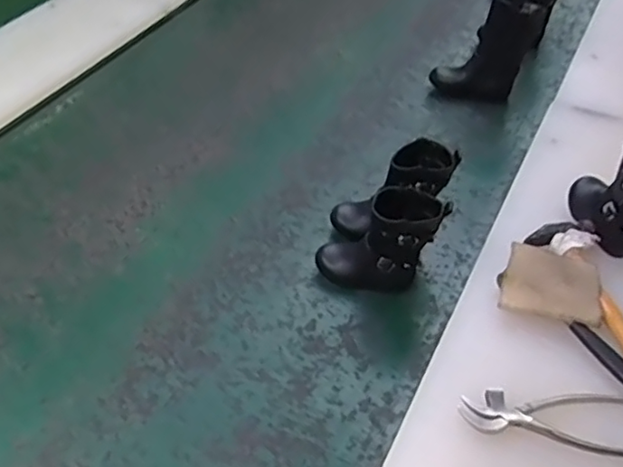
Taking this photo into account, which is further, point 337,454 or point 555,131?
point 555,131

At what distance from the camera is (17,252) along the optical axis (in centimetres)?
89.6

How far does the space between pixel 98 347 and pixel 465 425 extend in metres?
0.474

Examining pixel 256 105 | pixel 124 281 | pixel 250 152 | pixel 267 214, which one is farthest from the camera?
pixel 256 105

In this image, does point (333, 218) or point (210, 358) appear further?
point (333, 218)

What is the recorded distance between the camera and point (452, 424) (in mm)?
692

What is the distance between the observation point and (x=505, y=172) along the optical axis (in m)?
1.035

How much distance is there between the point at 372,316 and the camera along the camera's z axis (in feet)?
2.705

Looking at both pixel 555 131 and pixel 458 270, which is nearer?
pixel 458 270

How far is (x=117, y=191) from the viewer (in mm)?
1005

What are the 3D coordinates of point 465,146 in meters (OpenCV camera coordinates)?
(0.276, -0.156, 1.101)

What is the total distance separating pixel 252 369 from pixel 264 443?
0.336 feet

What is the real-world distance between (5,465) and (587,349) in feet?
2.256

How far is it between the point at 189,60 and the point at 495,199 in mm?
753

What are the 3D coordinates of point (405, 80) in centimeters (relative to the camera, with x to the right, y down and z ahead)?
(19.6, -31.9, 127.4)

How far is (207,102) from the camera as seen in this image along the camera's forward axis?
4.017 ft

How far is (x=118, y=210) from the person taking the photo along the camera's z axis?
0.967m

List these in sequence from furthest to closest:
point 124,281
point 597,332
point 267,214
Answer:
point 267,214 > point 124,281 > point 597,332

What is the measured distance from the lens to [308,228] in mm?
947

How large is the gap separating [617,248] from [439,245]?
233 millimetres

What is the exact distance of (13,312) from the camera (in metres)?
0.817

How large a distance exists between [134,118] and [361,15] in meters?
0.613

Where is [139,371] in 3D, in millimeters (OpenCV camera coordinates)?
(-221, 177, 756)
